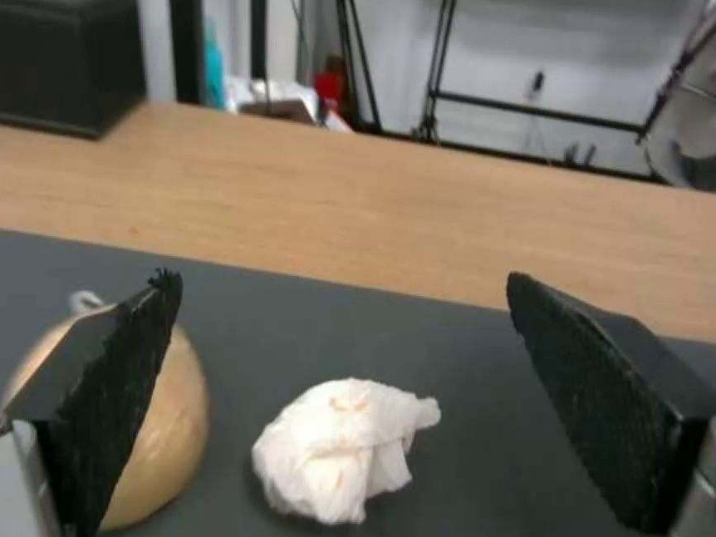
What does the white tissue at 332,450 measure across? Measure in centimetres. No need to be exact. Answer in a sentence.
Edge to edge, the white tissue at 332,450 spans 6 centimetres.
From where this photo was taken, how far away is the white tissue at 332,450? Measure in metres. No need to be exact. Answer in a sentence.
The range from the camera to the white tissue at 332,450 is 0.17 metres.
